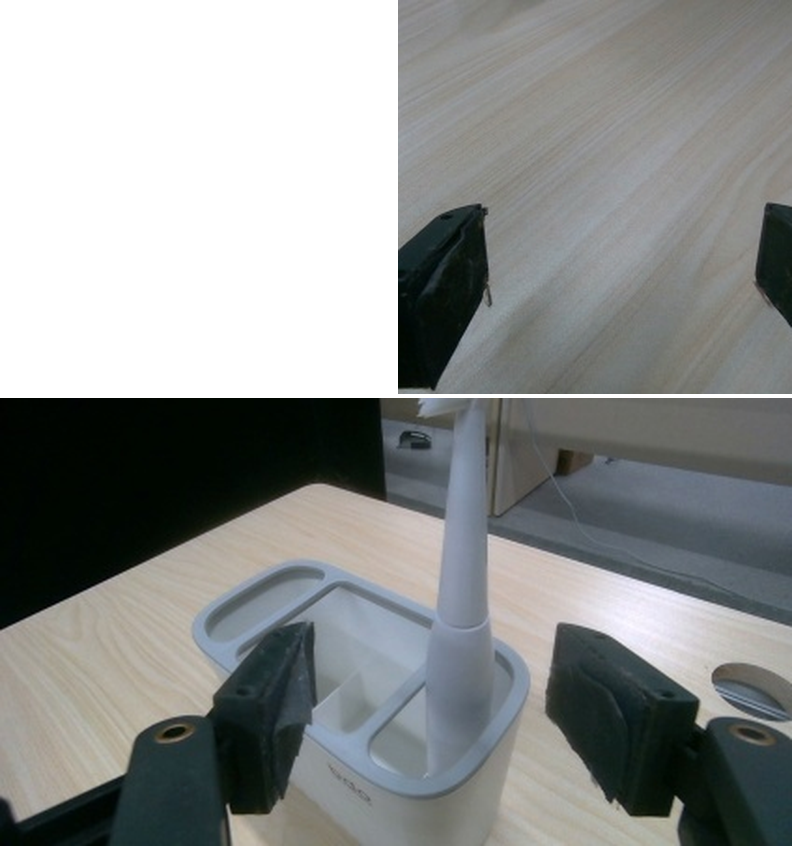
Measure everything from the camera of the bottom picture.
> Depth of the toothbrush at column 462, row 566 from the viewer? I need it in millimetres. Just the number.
107
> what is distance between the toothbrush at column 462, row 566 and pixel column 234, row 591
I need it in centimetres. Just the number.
14.3
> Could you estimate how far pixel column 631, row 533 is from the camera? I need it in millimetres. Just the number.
1698
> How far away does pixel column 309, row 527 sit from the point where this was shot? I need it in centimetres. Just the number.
49.1
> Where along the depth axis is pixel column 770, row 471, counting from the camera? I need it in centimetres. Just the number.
121.0
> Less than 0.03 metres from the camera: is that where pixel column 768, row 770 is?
No
